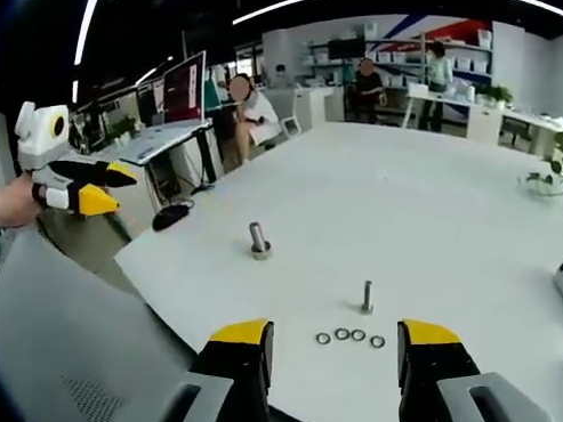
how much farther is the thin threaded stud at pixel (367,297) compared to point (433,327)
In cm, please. That's about 19.2cm.
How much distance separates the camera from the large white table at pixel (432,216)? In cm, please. Estimated at 42.9cm.
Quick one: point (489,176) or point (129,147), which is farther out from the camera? Point (129,147), it's more distant.
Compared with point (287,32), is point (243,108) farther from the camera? No.
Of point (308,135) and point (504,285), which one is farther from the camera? Point (308,135) sits farther back.
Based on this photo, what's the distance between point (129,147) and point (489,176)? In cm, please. Straight line: 133.7cm.
